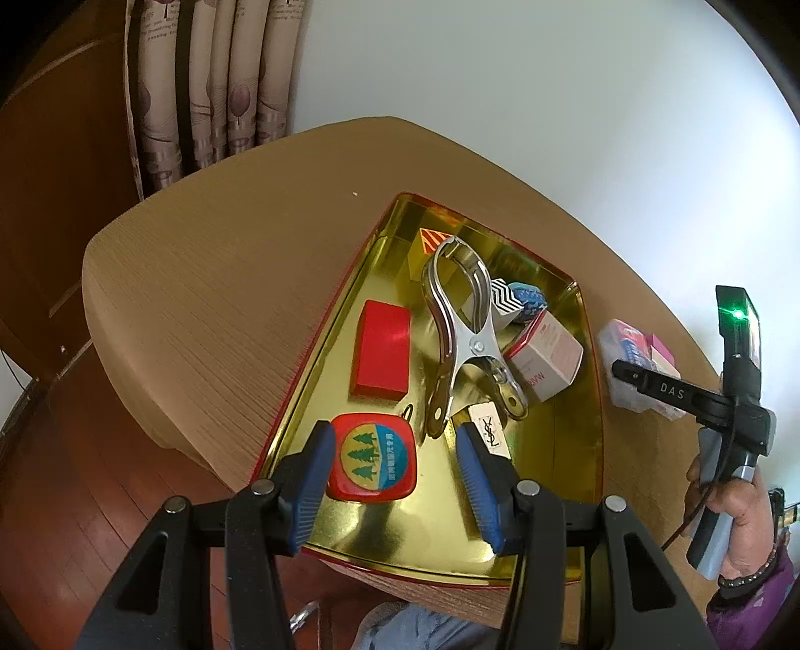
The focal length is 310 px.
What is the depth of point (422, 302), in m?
0.24
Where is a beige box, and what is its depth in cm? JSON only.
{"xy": [545, 355], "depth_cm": 18.3}
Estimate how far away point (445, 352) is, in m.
0.18
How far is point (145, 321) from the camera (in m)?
0.17
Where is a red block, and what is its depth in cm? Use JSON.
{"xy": [379, 373], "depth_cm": 17.8}
